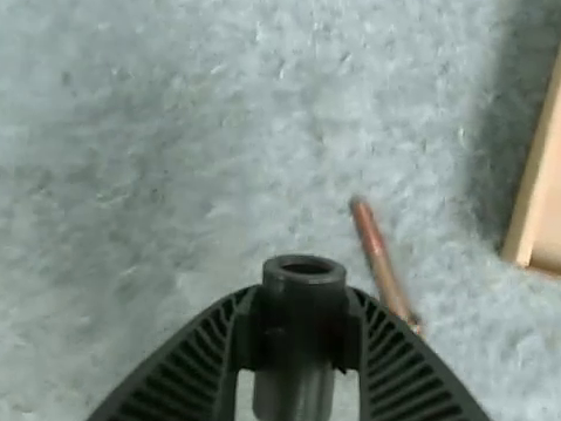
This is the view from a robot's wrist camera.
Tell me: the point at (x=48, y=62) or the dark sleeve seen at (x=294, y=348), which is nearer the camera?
The dark sleeve seen at (x=294, y=348)
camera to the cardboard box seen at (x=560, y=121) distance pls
8.4 in
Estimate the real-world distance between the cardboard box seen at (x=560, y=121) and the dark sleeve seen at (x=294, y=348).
6.4 in
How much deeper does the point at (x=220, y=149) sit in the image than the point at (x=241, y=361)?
7.0 in
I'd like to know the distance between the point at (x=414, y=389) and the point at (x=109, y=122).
10.4 in
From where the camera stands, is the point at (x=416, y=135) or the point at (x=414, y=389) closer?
The point at (x=414, y=389)
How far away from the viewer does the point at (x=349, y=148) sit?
10.8 in
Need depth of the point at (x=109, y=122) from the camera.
12.2 in
